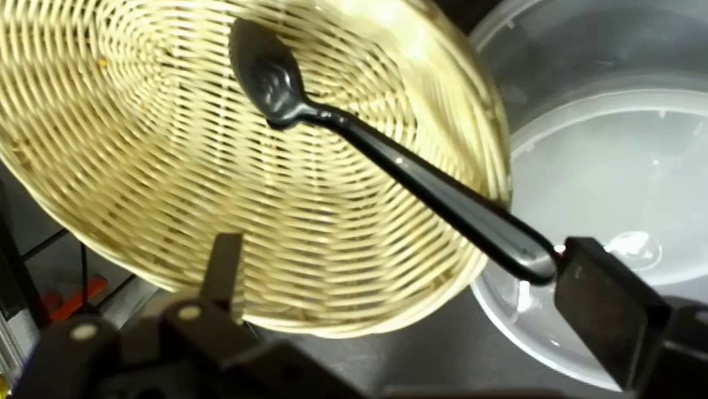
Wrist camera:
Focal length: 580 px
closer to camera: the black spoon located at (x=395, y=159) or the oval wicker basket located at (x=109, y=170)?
the black spoon
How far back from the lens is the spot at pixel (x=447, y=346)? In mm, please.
about 291 mm
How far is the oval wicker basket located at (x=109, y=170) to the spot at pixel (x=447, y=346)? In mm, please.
about 192 mm
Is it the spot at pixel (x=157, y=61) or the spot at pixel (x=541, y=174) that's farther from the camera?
the spot at pixel (x=157, y=61)
